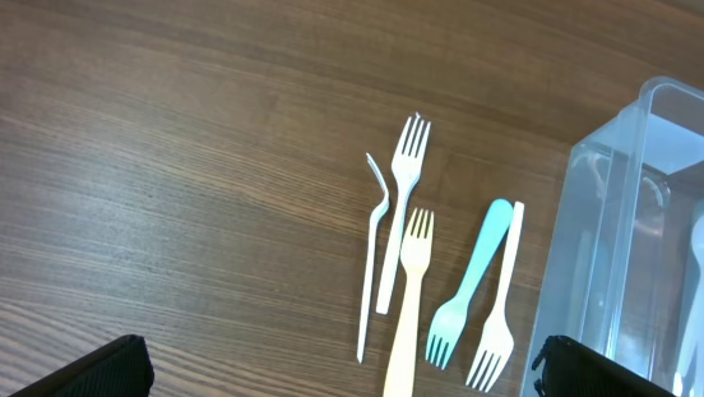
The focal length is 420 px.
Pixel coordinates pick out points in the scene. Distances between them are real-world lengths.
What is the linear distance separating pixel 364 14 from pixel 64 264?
34.1 centimetres

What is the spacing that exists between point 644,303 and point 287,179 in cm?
33.8

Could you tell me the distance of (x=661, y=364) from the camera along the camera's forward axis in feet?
1.17

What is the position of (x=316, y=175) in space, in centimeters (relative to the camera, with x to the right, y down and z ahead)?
(-3.0, -1.9, 35.4)

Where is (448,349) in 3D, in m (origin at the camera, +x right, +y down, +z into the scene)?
(0.076, 0.120, 0.326)

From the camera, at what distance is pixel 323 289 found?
32.5cm

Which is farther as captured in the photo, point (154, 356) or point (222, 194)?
point (222, 194)

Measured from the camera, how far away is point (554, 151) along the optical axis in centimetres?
40.5

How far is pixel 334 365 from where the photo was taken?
12.18 inches

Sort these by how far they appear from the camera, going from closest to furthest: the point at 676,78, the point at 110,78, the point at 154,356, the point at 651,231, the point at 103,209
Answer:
the point at 154,356, the point at 103,209, the point at 110,78, the point at 651,231, the point at 676,78

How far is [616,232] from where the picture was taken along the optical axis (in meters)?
0.30

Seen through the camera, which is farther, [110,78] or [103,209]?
[110,78]

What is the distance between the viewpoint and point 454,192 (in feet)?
1.22

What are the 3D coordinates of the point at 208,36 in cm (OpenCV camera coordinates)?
(-13.0, -14.7, 37.7)

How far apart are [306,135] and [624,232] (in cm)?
25.7

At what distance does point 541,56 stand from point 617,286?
261mm

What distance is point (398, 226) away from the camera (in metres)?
0.35

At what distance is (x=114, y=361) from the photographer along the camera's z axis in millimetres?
80

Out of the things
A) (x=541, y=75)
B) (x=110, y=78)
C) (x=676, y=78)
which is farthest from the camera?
(x=676, y=78)

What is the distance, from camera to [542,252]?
0.37 meters

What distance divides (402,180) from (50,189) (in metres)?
0.28

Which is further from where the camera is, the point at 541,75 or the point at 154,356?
the point at 541,75

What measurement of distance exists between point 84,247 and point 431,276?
27.0 centimetres
